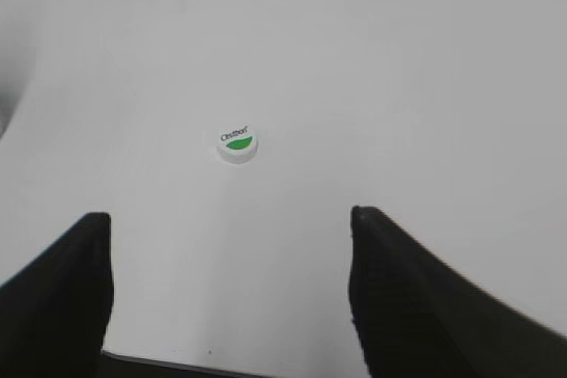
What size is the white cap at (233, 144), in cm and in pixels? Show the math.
Real size ≈ 2.9 cm
Edge pixels: (218, 144), (257, 144)
Size in pixels = 257 - 218 = 39 px
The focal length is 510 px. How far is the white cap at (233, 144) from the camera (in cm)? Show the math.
Depth = focal length × real size / size in pixels = 510 × 2.9 / 39 = 37.9 cm
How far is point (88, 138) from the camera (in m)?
0.392
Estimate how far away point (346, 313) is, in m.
0.326
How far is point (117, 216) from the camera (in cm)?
35.7
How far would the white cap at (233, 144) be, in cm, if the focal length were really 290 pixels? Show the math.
Depth = focal length × real size / size in pixels = 290 × 2.9 / 39 = 21.6 cm
